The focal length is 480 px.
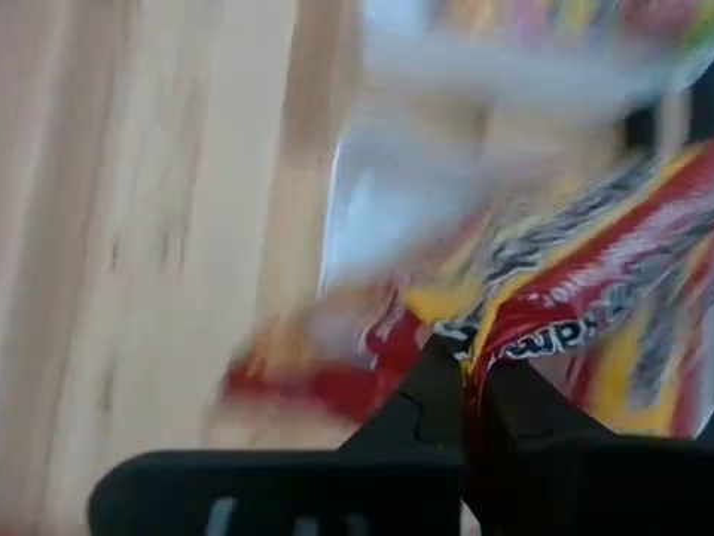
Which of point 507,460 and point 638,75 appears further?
point 638,75

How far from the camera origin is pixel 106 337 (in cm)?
28.6

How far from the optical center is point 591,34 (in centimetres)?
25.2

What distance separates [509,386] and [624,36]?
26.2cm

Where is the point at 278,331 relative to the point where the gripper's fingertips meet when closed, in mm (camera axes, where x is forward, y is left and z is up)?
(184, 67, -18)

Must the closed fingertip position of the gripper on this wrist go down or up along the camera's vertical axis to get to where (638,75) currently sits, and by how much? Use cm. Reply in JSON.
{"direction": "up", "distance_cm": 12.6}

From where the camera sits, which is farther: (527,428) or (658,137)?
(658,137)

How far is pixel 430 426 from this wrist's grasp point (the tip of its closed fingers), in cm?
4.5

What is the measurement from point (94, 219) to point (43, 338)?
7.1 cm

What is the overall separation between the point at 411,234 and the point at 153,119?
0.169m

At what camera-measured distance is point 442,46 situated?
27.9 cm

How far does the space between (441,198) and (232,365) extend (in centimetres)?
16.2

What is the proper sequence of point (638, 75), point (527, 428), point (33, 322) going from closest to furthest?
point (527, 428)
point (638, 75)
point (33, 322)

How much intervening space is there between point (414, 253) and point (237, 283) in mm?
108

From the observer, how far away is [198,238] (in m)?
0.295

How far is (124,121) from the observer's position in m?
0.299

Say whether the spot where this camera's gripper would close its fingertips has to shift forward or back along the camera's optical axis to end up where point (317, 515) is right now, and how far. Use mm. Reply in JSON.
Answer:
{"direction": "back", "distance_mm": 71}

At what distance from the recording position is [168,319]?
289 millimetres

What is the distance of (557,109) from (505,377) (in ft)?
0.921

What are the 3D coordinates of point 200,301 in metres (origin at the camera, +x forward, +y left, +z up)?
(0.291, 0.090, -0.020)

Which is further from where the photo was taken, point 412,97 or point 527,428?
point 412,97

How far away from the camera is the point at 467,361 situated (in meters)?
0.088

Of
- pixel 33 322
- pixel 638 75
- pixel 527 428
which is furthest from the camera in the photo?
pixel 33 322

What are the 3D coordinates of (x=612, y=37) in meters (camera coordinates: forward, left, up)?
(0.253, -0.141, 0.127)

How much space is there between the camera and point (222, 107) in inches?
11.98

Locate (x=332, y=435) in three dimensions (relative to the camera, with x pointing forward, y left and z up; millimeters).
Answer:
(287, 14, -99)

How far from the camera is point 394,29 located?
293 millimetres
